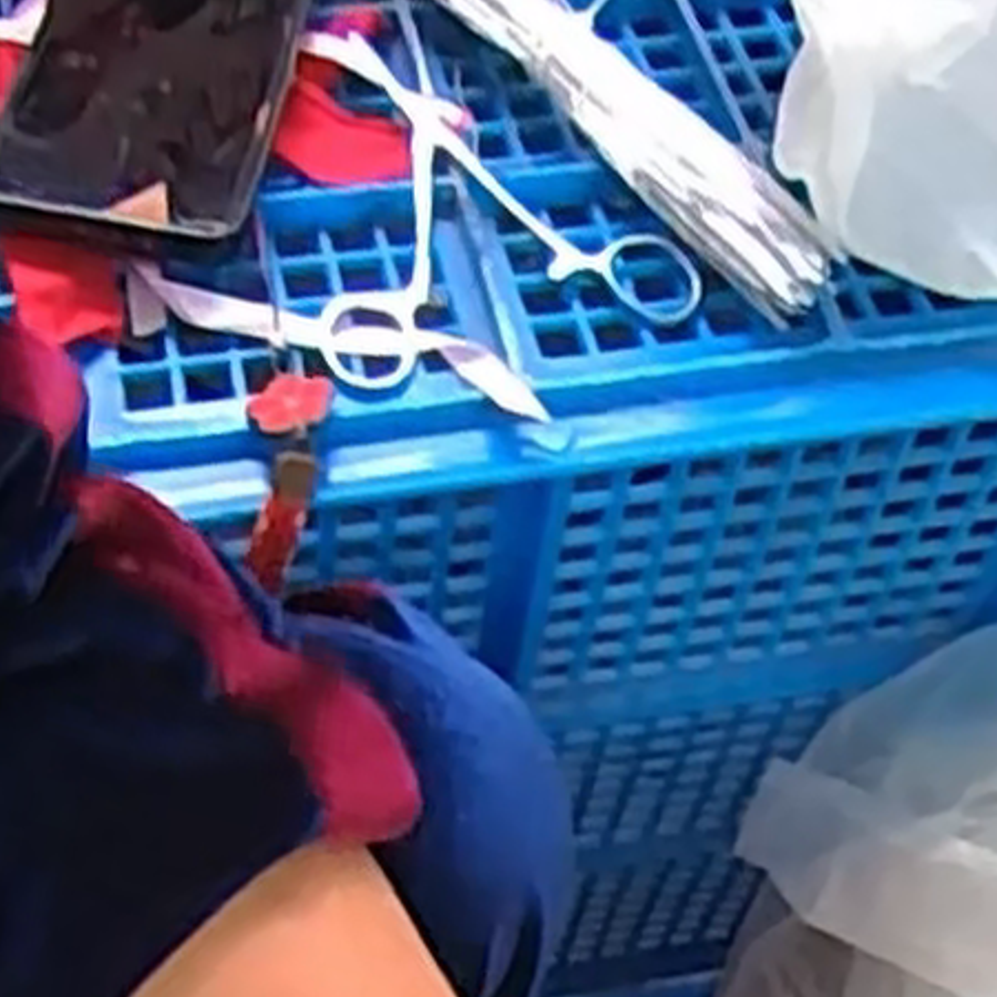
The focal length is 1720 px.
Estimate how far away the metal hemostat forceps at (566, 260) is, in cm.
51.9
